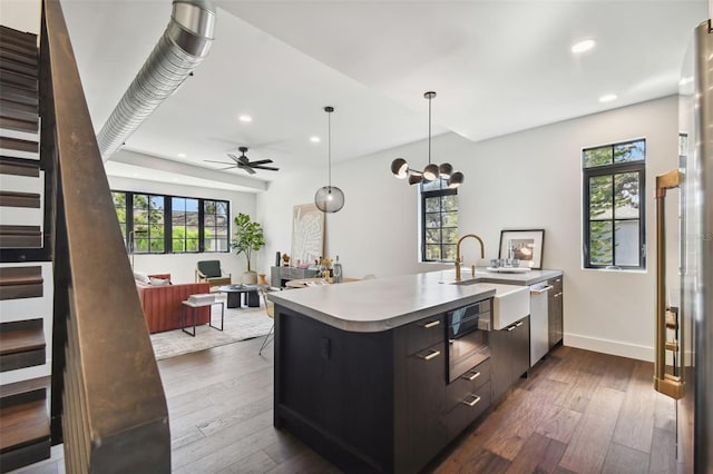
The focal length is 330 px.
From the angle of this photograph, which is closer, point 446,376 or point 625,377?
point 446,376

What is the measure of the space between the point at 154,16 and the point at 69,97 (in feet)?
7.27

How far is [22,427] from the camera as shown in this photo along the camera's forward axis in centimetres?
120

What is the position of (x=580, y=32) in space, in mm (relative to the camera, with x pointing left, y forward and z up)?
(-1590, 2309, 1448)

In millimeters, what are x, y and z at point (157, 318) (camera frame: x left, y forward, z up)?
(2765, 4531, -1139)

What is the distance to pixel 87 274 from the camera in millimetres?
619

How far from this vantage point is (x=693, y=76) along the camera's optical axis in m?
0.92

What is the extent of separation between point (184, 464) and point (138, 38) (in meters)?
3.19

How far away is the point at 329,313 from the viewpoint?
5.41ft

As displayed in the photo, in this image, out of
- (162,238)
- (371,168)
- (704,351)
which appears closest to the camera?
(704,351)

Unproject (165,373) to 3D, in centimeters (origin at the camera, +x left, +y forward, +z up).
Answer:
(187, 318, -133)

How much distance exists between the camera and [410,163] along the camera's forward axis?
5652mm

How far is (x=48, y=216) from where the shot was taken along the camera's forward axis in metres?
1.65

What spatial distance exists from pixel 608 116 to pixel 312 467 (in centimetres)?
454

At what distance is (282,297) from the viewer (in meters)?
2.09

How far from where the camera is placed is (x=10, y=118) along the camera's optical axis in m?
1.71

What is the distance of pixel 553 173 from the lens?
407cm

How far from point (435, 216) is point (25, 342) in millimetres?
4918

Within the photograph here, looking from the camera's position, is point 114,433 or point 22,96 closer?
point 114,433

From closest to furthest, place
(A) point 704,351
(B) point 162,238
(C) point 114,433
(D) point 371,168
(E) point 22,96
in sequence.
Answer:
(C) point 114,433 → (A) point 704,351 → (E) point 22,96 → (D) point 371,168 → (B) point 162,238

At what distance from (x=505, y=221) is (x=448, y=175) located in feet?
5.61

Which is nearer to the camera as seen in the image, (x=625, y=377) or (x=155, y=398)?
(x=155, y=398)

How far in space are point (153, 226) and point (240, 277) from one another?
252cm
